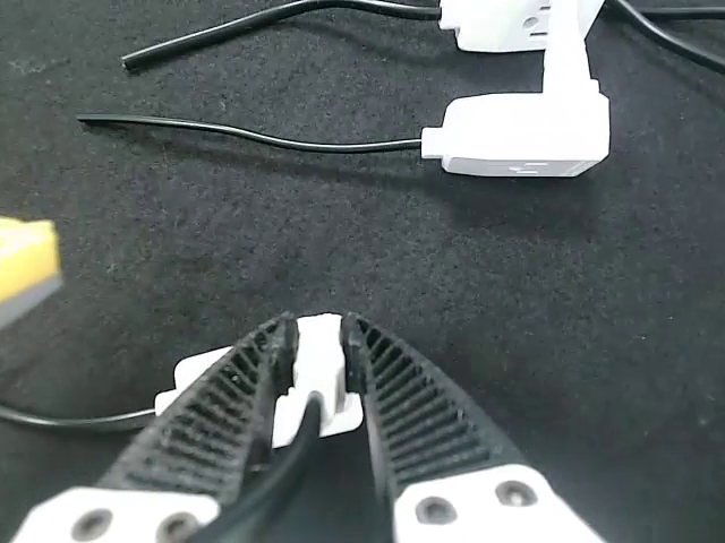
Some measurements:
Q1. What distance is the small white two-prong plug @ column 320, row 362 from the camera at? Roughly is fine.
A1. 5 inches

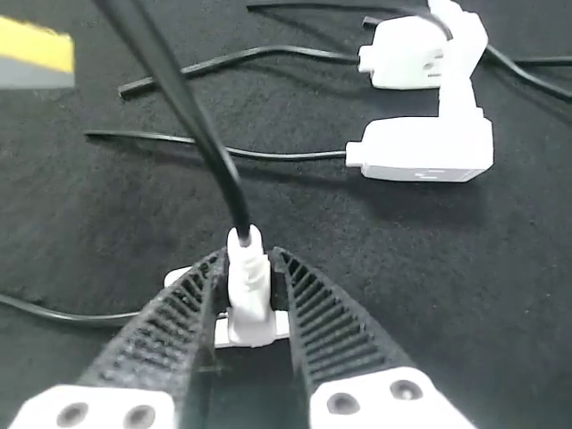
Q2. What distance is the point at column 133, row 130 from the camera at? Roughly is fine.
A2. 8 inches

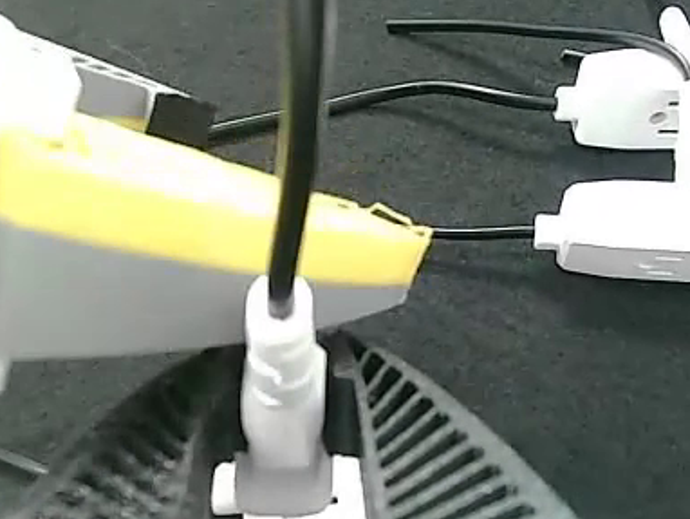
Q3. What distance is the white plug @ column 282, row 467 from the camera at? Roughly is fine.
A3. 5 inches

